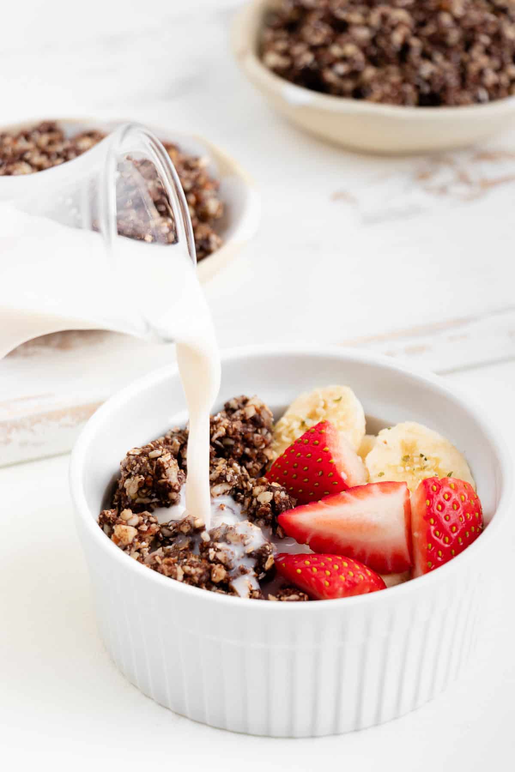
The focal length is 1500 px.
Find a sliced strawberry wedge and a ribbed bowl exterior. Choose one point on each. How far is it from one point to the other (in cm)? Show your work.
Sliced strawberry wedge: pixel (358, 526), depth ≈ 40.2 cm
Ribbed bowl exterior: pixel (289, 638), depth ≈ 37.0 cm
Offset in the image plane ≈ 3.1 cm
Depth offset = 40.2 - 37.0 = 3.2 cm
Total distance = √(offset in the image plane² + depth offset²) = √(3.1² + 3.2²) = 4.5 cm
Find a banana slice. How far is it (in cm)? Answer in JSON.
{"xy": [415, 456], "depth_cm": 43.3}
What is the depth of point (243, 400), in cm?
45.1
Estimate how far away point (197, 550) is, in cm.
39.8
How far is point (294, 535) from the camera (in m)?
0.408
